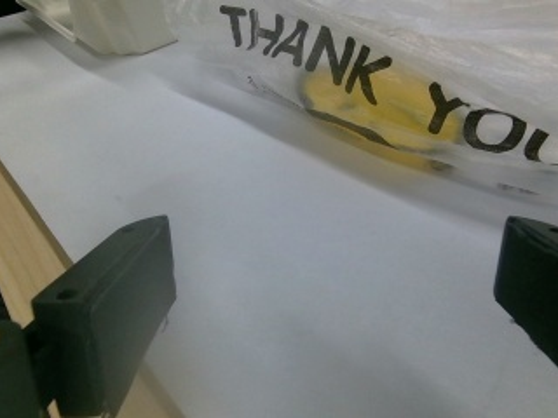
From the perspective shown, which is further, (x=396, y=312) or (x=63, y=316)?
(x=396, y=312)

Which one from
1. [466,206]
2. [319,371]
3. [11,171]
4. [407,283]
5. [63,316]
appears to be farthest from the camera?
[11,171]

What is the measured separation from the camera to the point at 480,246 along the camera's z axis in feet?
0.544

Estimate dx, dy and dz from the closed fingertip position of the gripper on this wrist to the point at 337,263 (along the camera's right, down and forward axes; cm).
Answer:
(1.2, 1.6, 5.9)

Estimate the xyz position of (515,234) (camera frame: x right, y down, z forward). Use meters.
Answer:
(0.056, 0.006, 0.086)

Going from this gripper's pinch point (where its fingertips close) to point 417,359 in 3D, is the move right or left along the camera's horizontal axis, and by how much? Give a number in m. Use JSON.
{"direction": "right", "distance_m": 0.036}

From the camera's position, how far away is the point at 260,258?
0.587ft

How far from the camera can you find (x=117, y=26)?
0.343 meters

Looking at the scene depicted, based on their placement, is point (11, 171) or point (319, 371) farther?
point (11, 171)

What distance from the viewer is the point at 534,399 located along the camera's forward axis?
0.122 meters

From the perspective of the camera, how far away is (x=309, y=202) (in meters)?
0.200

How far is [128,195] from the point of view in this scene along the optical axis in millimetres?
223

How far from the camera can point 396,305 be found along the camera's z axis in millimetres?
153

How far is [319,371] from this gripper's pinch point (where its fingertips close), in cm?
5.8

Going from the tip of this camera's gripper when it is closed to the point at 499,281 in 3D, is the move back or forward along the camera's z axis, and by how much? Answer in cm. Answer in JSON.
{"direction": "back", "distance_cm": 1.9}

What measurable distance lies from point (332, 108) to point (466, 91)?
7.5 centimetres

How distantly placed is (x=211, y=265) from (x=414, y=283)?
0.092 meters

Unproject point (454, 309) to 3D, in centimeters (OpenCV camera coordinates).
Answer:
(7.0, 4.0, 14.8)

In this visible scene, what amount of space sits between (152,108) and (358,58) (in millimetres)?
163

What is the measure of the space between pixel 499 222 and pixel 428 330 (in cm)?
6.9

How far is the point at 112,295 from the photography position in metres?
0.069

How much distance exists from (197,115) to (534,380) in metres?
0.244

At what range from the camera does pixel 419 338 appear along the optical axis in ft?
0.464

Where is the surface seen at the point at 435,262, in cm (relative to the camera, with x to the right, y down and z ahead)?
(6.9, 2.4, 16.4)

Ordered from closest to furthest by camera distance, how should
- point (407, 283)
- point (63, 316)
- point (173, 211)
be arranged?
point (63, 316), point (407, 283), point (173, 211)

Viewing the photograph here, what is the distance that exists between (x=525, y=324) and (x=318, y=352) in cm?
7.8

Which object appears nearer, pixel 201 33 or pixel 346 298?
pixel 346 298
